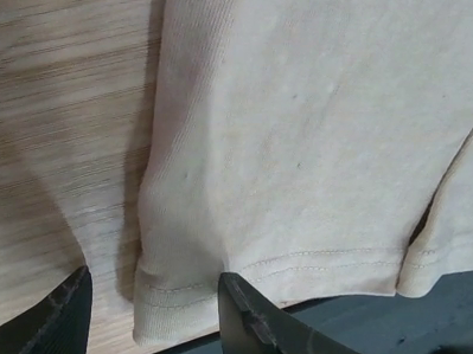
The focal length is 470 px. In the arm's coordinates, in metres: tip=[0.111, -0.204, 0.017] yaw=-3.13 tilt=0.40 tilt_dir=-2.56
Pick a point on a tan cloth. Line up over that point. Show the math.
Tan cloth: at (334, 64)
Going straight down, the gripper lands at: (157, 277)
Offset right in the picture ~ 0.054 m
Offset up in the picture ~ 0.062 m
Picture right, in the arm's axes = (cos(yaw), sin(yaw)) = (cos(-3.13), sin(-3.13)) = (-1.000, -0.012)
Picture up, in the arm's axes = (-sin(yaw), cos(yaw)) = (0.012, -1.000)
Move = offset right * picture right + offset up * picture up = 0.054 * (-1.000, -0.012) + 0.062 * (0.012, -1.000) = (-0.053, -0.063) m
Goal = tip + move = (0.111, -0.204) + (-0.053, -0.063) = (0.058, -0.267) m
Distance to move = sqrt((-0.053)**2 + (-0.063)**2) = 0.082 m
Lined up already (within 0.02 m)? 0.082 >= 0.02, so no
